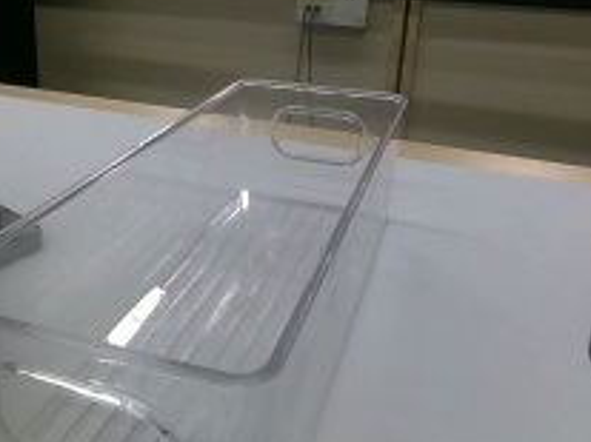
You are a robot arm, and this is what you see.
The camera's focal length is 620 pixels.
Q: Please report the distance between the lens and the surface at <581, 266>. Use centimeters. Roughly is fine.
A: 33
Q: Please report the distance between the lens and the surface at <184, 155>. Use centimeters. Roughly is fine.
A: 30
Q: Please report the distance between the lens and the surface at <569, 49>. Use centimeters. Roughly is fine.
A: 140
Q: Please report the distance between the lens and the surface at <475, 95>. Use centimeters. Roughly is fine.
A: 150
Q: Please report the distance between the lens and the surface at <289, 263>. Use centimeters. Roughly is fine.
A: 32
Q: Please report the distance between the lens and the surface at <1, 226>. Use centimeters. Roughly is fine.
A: 32
